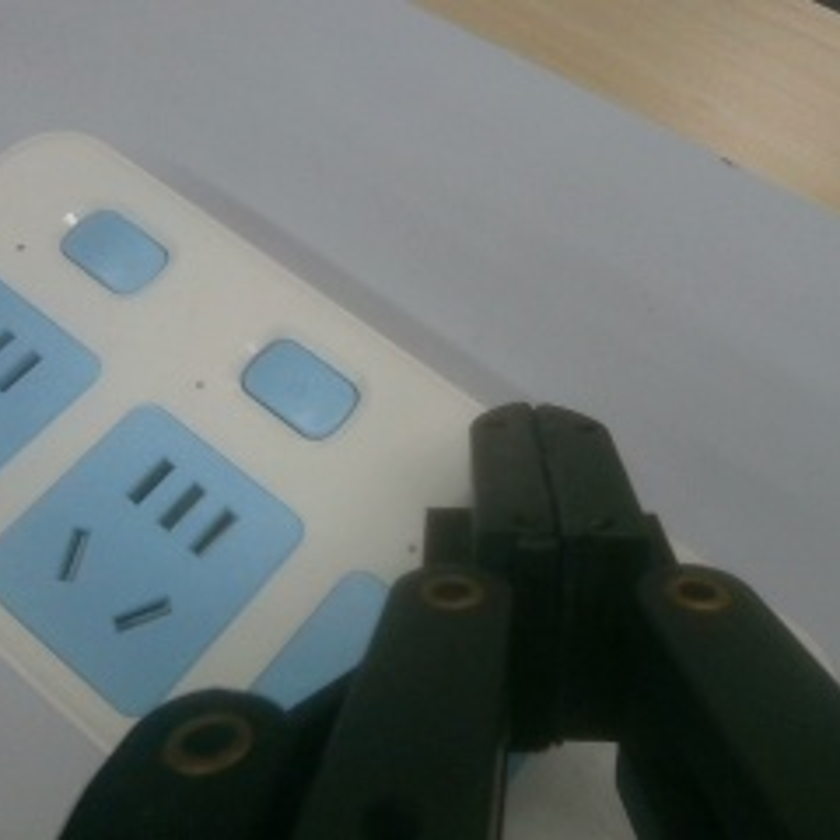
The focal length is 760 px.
After a pan to centre the power strip that stops halfway, on which side of centre does the power strip remain, right or left?

Left.

Which side should I shove the power strip from, left or right, so it slides out of the frame across the more distant side edge?

Left.

Which way does the socket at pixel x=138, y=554 travel if it's shoved outward, away from the photo's middle, left or right?

Left.

